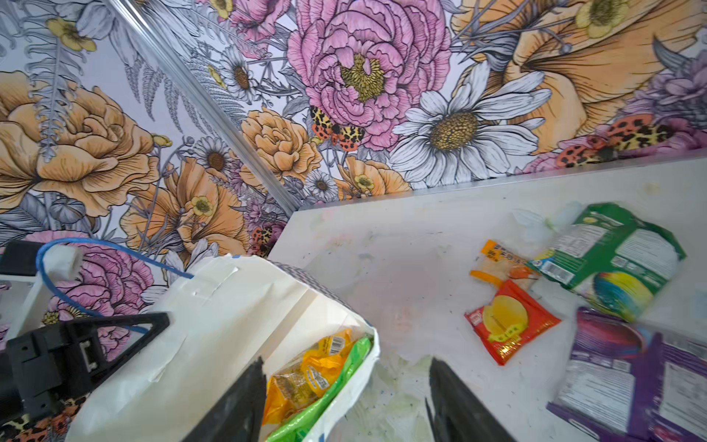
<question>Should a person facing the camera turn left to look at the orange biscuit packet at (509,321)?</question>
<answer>Yes</answer>
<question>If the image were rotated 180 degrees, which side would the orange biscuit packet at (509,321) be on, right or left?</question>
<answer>Left</answer>
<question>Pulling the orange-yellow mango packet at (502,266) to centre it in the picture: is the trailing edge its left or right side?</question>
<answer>Right</answer>
